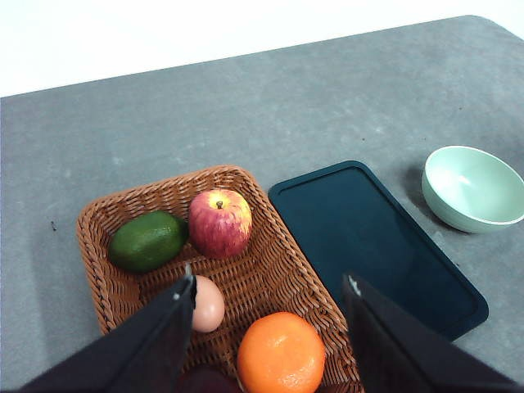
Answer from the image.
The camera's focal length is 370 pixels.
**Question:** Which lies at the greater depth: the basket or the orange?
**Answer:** It would be the basket.

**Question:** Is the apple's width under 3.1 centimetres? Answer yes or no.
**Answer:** no

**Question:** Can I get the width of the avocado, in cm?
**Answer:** I'd say 6 centimetres.

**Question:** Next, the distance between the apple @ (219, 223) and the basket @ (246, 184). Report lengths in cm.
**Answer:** The distance is about 8 centimetres.

